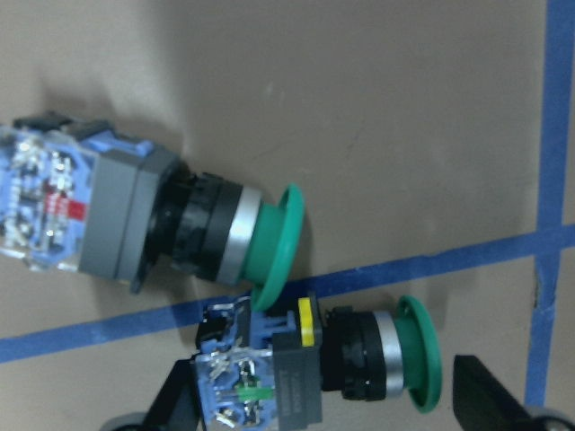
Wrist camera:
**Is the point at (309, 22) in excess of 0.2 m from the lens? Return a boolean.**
false

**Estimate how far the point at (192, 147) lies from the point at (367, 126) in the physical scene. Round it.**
0.06 m

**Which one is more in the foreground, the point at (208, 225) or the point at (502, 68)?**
the point at (208, 225)

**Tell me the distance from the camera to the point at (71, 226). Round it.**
0.10 m

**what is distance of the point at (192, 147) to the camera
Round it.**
0.13 m

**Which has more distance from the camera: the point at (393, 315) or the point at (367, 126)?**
the point at (393, 315)

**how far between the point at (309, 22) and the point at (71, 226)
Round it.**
0.09 m

